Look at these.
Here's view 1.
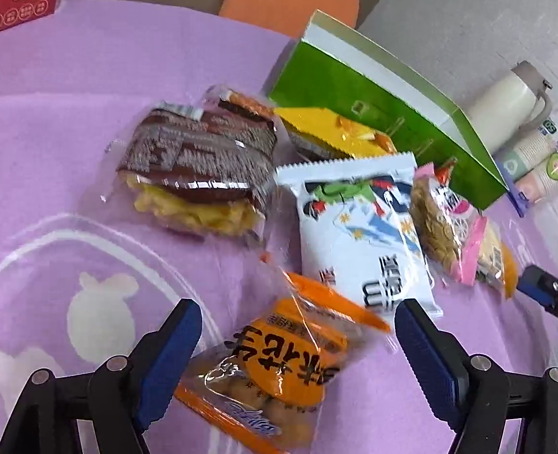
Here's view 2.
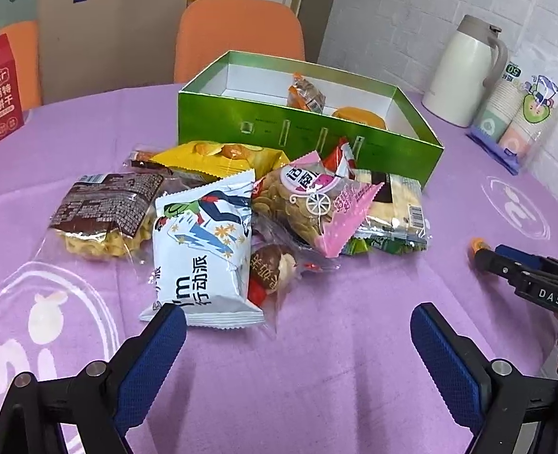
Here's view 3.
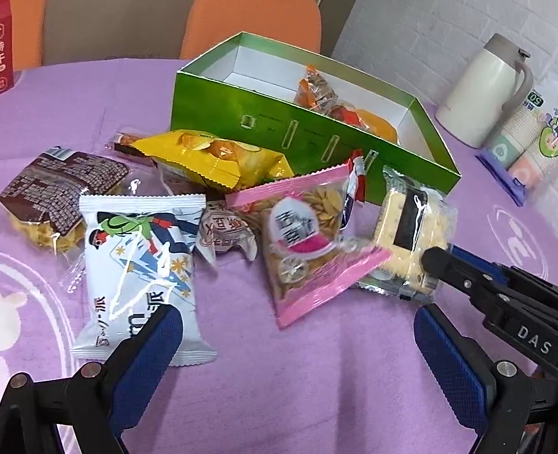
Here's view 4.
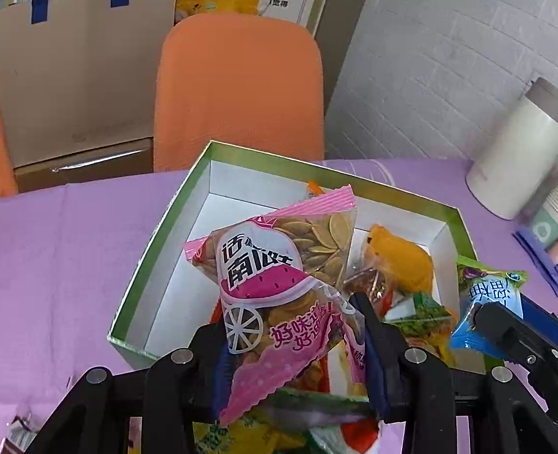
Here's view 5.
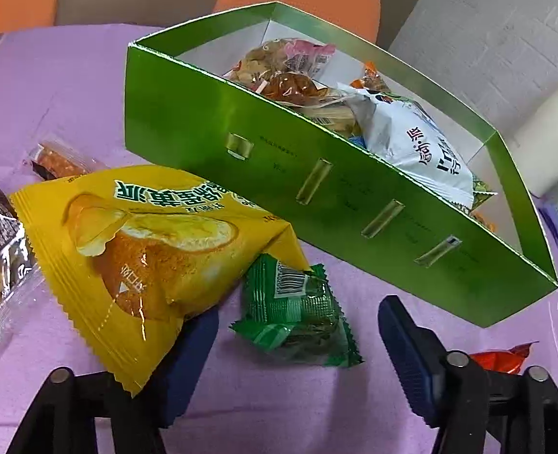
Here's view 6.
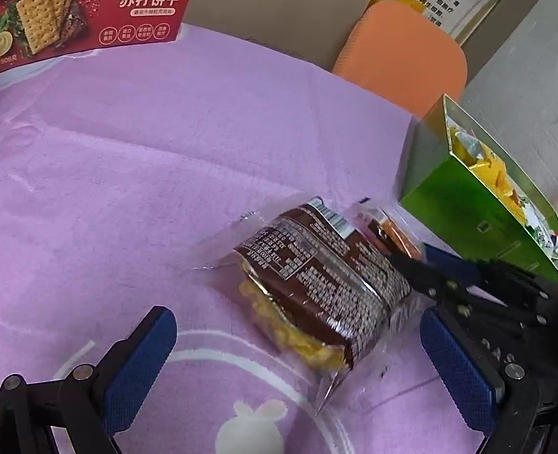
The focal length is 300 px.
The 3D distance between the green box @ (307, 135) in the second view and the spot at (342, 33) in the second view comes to 945 mm.
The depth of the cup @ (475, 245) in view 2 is 255 mm.
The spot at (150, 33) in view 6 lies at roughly 234 mm from the camera.
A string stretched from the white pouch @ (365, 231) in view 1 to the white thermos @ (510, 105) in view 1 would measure 628 mm.
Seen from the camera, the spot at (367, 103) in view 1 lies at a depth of 232 mm.
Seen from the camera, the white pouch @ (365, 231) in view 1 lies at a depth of 137 mm.
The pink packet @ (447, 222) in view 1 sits 166 mm from the camera.
